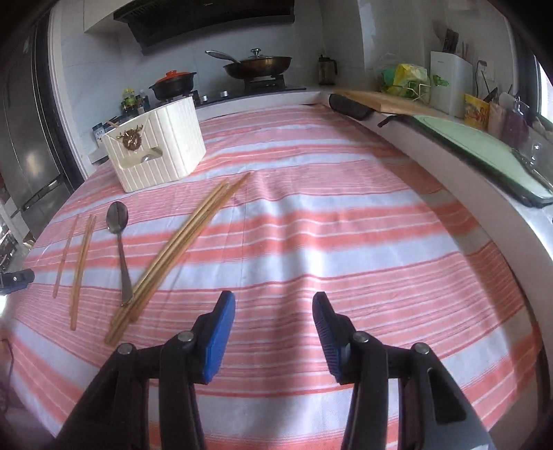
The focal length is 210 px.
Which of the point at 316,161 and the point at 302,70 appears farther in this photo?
the point at 302,70

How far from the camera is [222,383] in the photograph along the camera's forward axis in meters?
0.106

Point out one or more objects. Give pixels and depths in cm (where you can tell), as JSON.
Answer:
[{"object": "wooden board", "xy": [380, 99]}, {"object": "pot", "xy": [173, 81], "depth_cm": 69.5}, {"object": "spoon", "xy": [119, 239], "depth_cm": 22.5}, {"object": "green mat", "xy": [484, 149]}, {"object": "wok", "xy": [259, 64], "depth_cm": 66.2}]

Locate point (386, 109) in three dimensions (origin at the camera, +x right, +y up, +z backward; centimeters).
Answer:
(21.4, 24.4, -30.4)

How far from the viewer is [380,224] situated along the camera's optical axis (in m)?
0.189

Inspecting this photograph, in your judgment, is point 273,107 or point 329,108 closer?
point 329,108

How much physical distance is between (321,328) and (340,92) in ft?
2.090

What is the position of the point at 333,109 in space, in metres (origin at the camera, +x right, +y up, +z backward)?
(0.182, 0.391, -0.539)

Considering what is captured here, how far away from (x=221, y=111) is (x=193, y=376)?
30.87 inches

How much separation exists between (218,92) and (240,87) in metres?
0.133

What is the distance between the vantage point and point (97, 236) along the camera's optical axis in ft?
0.790

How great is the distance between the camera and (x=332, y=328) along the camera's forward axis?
80mm

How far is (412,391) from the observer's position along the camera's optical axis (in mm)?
46

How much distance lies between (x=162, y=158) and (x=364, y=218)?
298mm

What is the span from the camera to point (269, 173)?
0.282 metres

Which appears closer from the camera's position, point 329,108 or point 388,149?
point 388,149

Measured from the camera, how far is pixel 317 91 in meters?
0.631

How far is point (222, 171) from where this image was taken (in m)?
0.309
